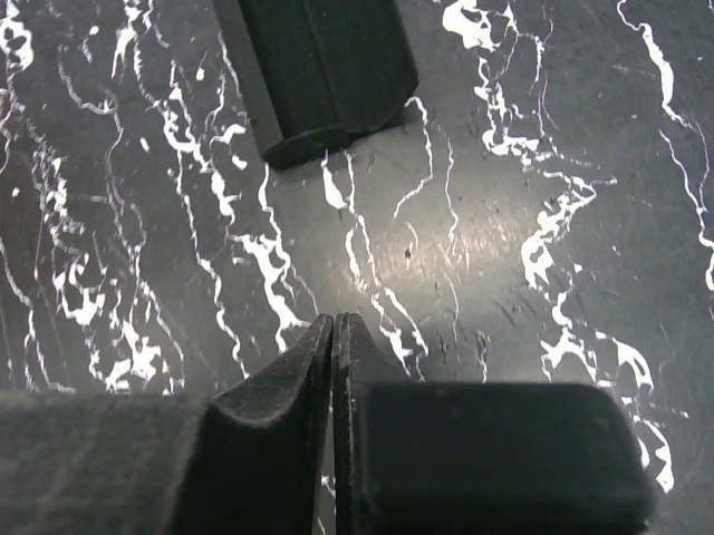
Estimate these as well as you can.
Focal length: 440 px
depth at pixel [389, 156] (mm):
264
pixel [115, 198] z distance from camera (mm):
291
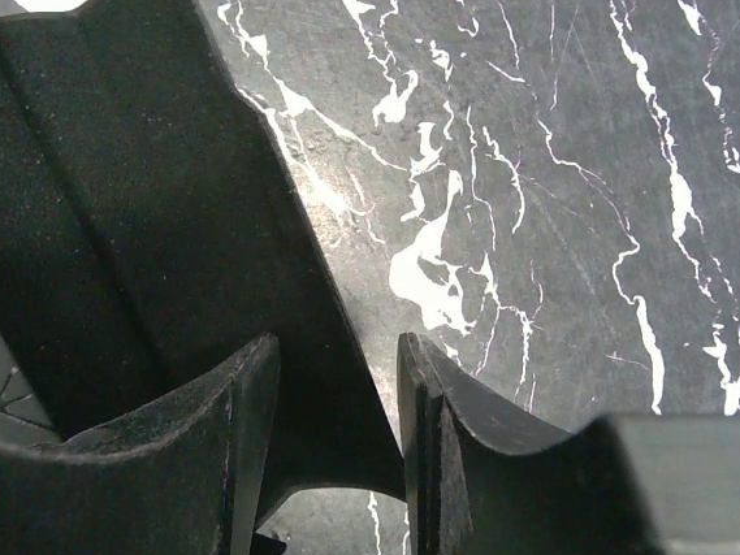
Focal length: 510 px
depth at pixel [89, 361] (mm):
140
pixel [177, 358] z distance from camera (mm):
147
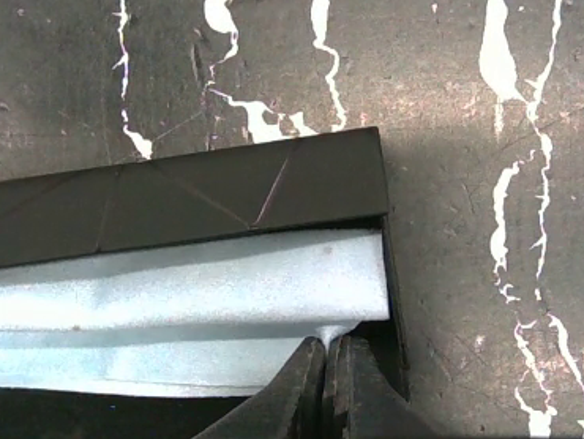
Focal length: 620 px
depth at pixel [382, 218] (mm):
128
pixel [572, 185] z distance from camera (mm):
151
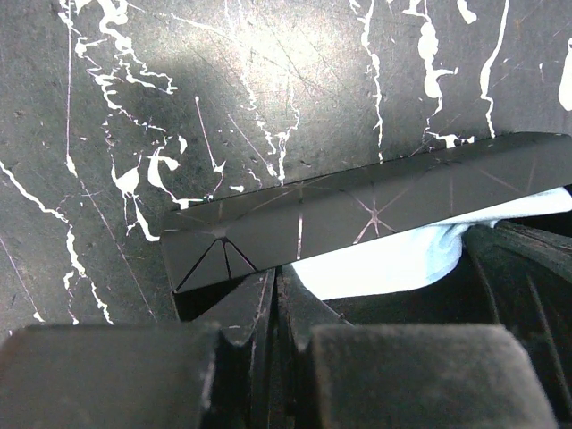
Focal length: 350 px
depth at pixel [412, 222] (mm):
123
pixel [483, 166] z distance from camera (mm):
128
